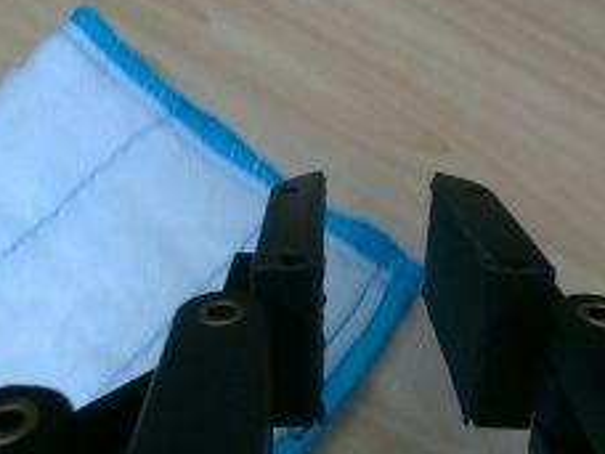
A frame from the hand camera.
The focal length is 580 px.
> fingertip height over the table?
~4.9 centimeters
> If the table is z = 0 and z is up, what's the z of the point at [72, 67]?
~2.0 centimeters
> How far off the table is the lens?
~14.9 centimeters
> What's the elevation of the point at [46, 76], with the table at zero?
~2.0 centimeters
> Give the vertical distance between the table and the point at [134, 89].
~1.5 centimeters
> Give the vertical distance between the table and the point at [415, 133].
~0.0 centimeters
